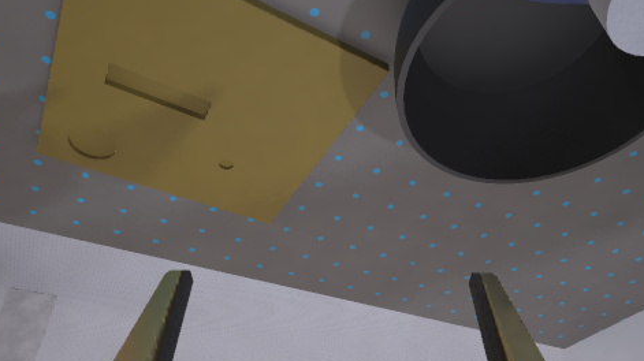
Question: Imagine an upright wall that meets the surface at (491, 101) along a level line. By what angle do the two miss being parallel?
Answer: 29°

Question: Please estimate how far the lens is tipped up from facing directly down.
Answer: 49°

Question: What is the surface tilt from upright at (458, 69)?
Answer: 90°

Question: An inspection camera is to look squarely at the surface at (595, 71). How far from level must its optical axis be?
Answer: 23°

